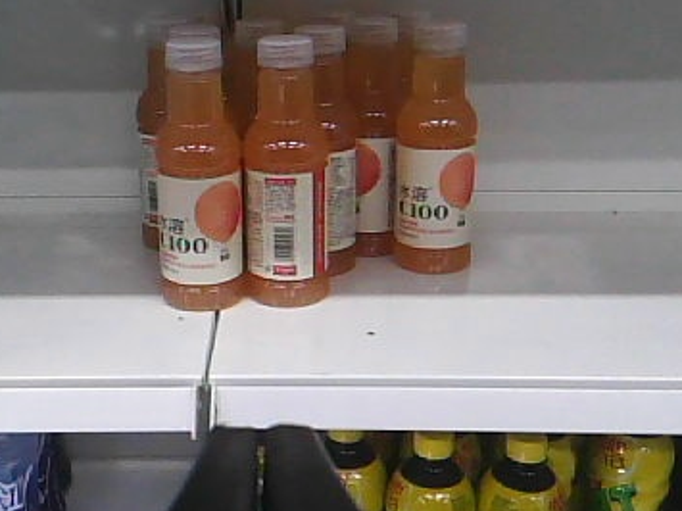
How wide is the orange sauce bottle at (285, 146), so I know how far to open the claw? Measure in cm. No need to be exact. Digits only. 6
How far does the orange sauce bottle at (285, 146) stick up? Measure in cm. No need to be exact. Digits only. 19
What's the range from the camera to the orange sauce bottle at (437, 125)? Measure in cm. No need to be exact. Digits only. 74
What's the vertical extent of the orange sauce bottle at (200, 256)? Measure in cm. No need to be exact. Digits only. 19
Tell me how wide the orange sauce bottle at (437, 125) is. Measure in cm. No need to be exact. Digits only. 6
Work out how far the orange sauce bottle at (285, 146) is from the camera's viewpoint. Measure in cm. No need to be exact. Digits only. 68
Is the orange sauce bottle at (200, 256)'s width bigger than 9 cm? No
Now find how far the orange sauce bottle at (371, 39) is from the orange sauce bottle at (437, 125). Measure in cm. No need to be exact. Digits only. 9
